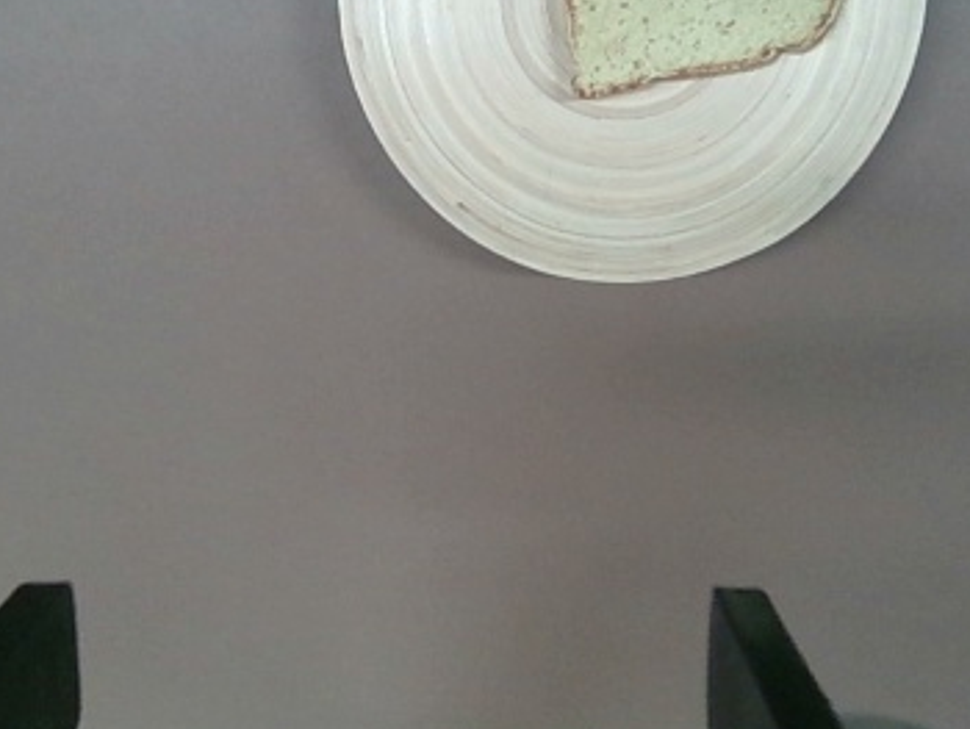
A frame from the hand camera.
Along the approach direction, how far is the plate at column 669, row 178 past the fingertips? Measure in inches.
Approximately 16.7 inches.
lateral offset of the plate at column 669, row 178 from the gripper fingers? Measure in inches.
Right by 4.8 inches.
Need the vertical delta between the gripper's pointing axis and the plate at column 669, row 178 in gripper coordinates. Measure in inches.
Up by 2.4 inches.
